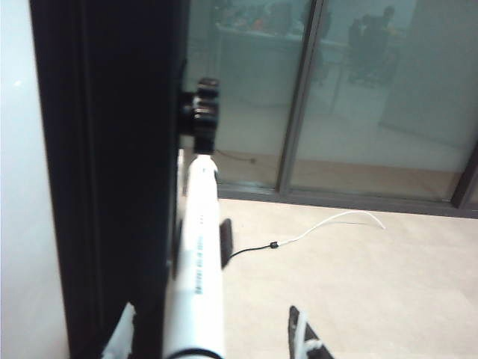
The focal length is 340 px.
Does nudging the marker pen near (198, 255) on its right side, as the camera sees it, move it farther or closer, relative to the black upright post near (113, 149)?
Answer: closer
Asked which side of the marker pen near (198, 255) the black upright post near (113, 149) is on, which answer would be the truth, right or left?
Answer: left
